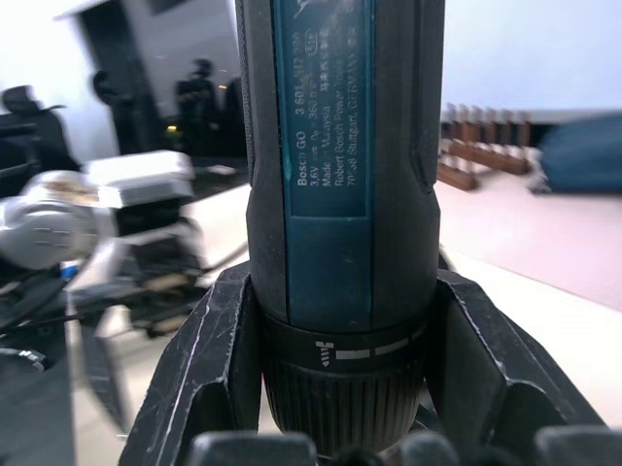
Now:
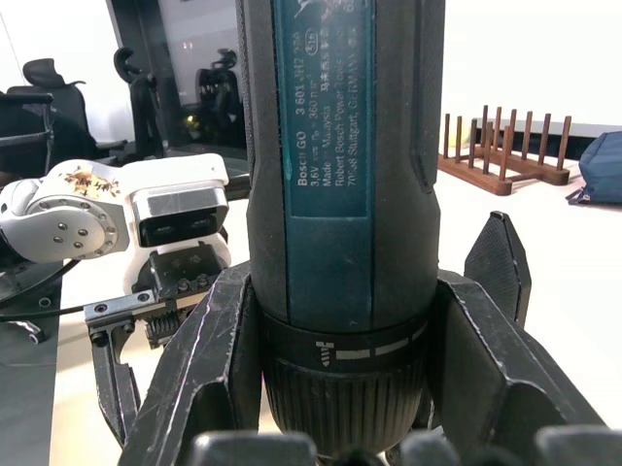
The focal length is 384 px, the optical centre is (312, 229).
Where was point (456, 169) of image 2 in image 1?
hidden
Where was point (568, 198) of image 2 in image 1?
[530, 189]
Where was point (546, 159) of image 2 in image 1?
[510, 153]
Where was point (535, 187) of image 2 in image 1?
[499, 181]
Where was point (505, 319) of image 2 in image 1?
on the gripper
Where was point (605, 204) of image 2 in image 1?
[564, 193]
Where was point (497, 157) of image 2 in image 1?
[465, 153]
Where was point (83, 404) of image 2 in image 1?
[97, 429]
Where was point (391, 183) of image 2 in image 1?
on the gripper
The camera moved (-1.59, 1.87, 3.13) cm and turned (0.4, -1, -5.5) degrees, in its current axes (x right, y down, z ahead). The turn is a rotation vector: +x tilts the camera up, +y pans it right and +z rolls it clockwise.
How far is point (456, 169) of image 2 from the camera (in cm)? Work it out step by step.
In image 1: hidden, so can't triangulate
Estimated depth ~ 63.3 cm
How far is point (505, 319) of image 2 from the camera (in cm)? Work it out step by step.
In image 1: it moves with the camera, so can't triangulate
Estimated depth ~ 6.6 cm
